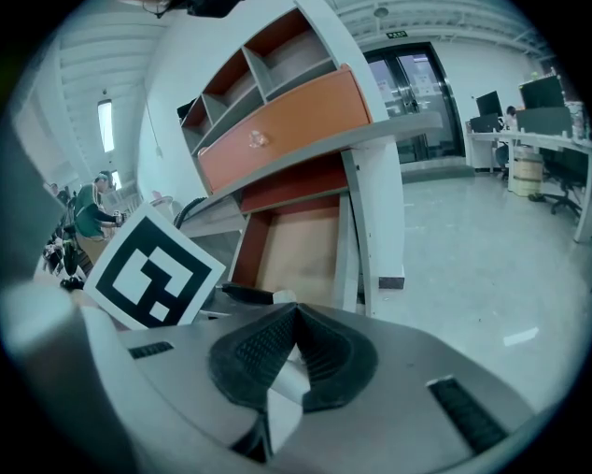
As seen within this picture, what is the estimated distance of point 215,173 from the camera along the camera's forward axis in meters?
0.19

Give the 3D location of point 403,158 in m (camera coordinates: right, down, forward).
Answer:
(2.048, -1.477, 2.043)

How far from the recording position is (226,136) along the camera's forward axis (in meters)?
0.15

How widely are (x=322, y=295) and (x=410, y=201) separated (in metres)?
1.92

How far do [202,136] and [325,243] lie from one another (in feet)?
3.37

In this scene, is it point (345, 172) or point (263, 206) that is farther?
point (263, 206)

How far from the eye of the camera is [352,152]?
13.4 cm

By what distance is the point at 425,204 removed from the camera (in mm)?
1262

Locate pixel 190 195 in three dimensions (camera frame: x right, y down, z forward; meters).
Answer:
(-1.012, -0.389, 1.135)

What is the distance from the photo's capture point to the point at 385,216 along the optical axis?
1.695 ft

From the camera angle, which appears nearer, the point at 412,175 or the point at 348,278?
the point at 348,278

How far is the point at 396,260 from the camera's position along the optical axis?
60.3 cm

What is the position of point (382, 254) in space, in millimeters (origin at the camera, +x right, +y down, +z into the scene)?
(419, 88, 616)

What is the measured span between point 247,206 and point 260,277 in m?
0.14

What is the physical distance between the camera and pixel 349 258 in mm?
147

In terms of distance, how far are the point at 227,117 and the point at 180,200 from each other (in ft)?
4.36

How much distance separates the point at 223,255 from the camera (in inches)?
34.65

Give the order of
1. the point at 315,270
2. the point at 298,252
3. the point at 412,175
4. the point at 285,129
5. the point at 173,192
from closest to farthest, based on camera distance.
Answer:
the point at 285,129 < the point at 315,270 < the point at 298,252 < the point at 173,192 < the point at 412,175

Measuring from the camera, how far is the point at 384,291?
697mm

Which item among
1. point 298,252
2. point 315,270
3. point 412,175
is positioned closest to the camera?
point 315,270

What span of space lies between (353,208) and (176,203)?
2019mm

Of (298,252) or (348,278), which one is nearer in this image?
(348,278)

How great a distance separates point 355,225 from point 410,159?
3.11 m
